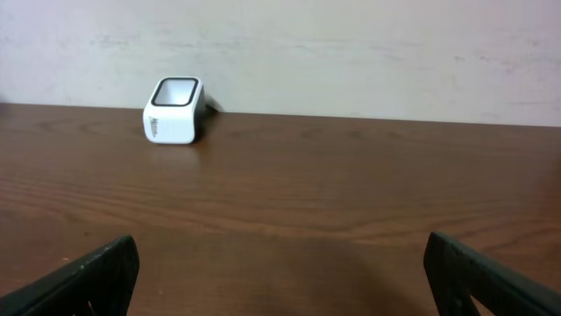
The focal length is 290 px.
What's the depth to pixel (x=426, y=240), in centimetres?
about 31.3 cm

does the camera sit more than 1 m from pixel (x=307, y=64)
nope

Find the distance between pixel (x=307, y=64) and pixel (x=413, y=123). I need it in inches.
about 9.6 in

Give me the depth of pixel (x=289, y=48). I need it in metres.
about 0.539 m

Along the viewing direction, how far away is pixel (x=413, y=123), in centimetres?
about 57.1 cm

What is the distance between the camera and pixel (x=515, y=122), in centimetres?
about 56.3 cm

